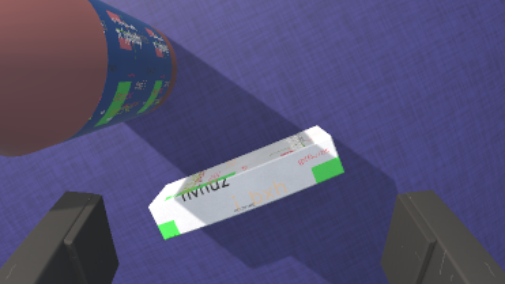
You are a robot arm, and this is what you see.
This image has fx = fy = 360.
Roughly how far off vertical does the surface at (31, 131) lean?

26°

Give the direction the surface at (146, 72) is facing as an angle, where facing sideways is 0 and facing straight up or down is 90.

0°

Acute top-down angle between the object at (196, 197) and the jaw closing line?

22°

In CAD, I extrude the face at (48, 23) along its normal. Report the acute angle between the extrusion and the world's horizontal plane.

26°

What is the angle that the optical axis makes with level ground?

80°

